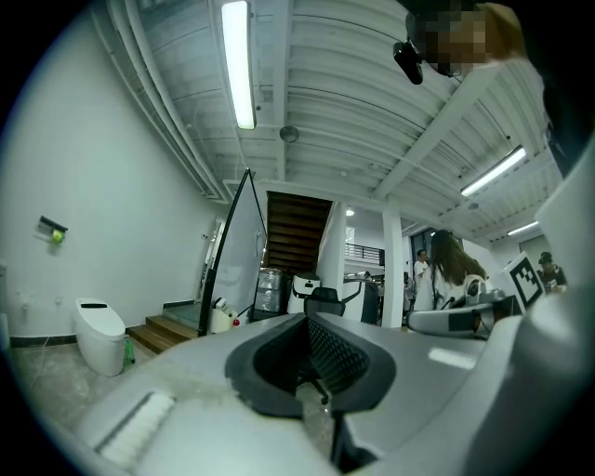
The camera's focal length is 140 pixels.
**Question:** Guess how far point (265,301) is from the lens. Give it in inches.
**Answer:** I'd estimate 99.6in.

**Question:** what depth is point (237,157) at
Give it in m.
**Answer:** Close to 1.963m.

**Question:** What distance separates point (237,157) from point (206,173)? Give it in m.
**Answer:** I'd say 0.549m.

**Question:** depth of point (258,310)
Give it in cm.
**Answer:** That's 244.0cm.

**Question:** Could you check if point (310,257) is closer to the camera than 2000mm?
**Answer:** No

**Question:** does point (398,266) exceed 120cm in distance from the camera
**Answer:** Yes

